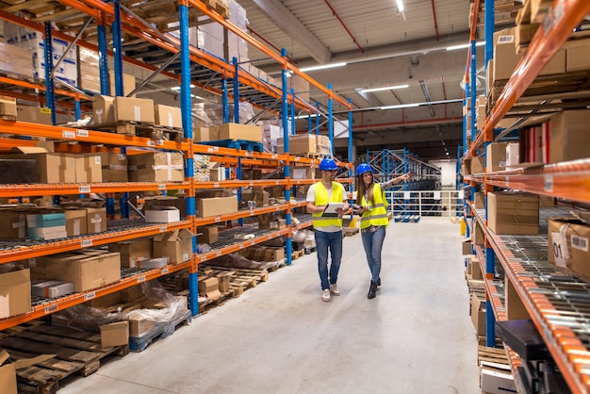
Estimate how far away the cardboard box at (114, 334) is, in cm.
394.9
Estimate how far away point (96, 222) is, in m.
4.223
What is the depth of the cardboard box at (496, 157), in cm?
338.4
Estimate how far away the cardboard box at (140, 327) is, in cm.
420.3
